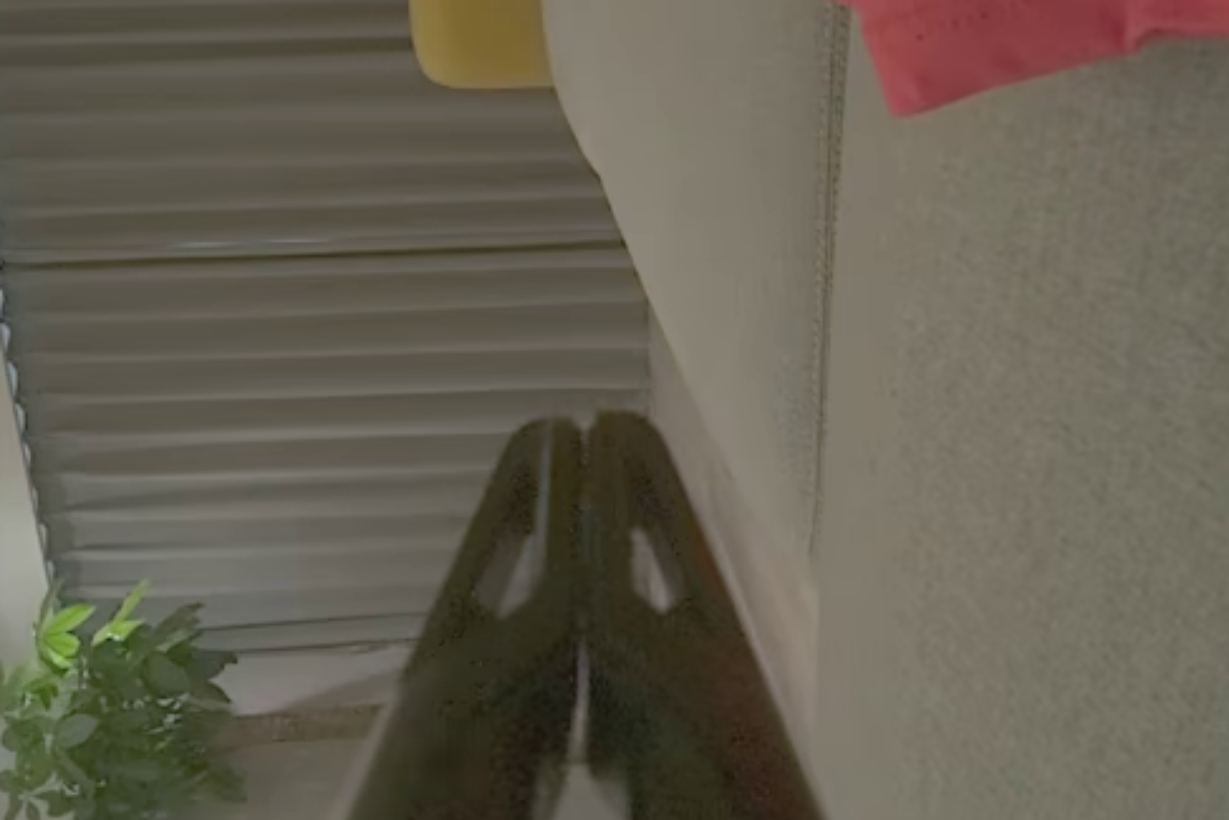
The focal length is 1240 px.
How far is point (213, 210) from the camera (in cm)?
381.4
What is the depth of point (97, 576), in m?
4.267
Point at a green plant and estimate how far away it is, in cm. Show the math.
Location: (117, 705)
Endpoints: (3, 751), (210, 738)
Size in pixels = sqrt((210 - 3)^2 + (751 - 738)^2) = 207 px
Actual size: about 55.6 cm
Distance = focal length * actual size / size in pixels = 1240 * 55.6 / 207 = 333.1 cm
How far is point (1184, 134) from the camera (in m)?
0.192
